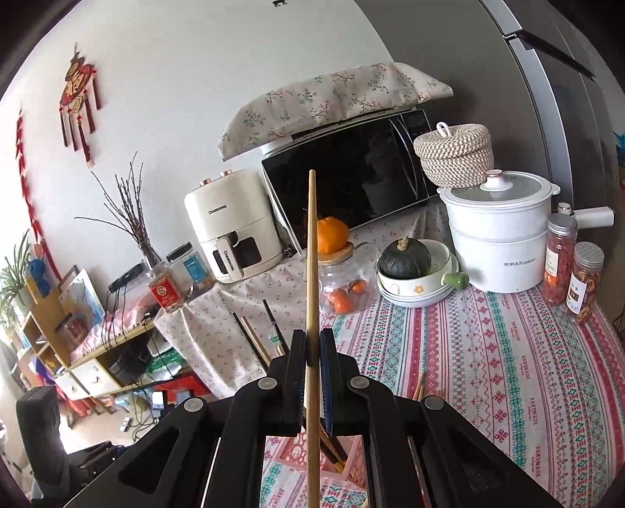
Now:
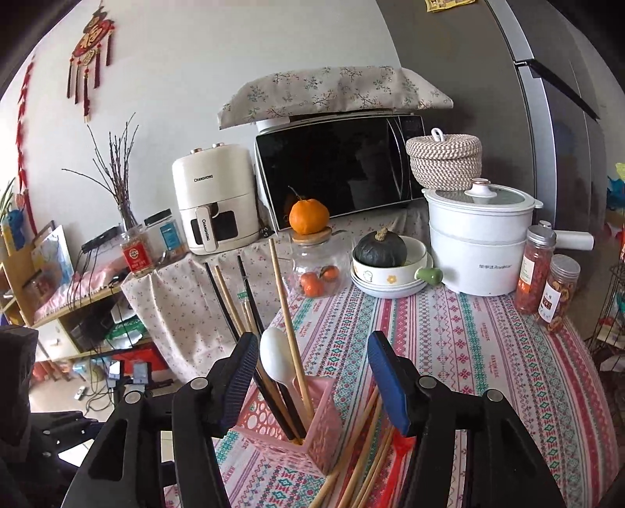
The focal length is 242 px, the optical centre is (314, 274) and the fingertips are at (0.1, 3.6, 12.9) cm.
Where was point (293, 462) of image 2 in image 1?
[337, 483]
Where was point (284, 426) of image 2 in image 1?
[326, 453]
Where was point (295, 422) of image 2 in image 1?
[336, 448]
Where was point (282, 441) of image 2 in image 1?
[324, 470]
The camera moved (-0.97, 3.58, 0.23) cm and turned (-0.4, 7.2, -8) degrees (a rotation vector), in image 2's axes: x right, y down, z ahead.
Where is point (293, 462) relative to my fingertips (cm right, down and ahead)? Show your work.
Same point in image 1: (337, 483)
Lens distortion: too large to triangulate
Estimated depth ≈ 17.9 cm
Right of the camera ≈ -2.0 cm
Down from the camera ≈ 18.0 cm
From the fingertips = (right, down, depth) − fingertips = (-2.0, 18.0, 17.9) − (0.1, 3.6, 12.9) = (-2.1, 14.4, 5.0) cm
Between the fingers? no
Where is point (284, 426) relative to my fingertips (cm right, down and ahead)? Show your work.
Same point in image 1: (326, 453)
Lens distortion: too large to triangulate
Estimated depth ≈ 20.0 cm
Right of the camera ≈ -2.9 cm
Down from the camera ≈ 14.8 cm
From the fingertips = (right, down, depth) − fingertips = (-2.9, 14.8, 20.0) − (0.1, 3.6, 12.9) = (-3.0, 11.2, 7.1) cm
Between the fingers? no
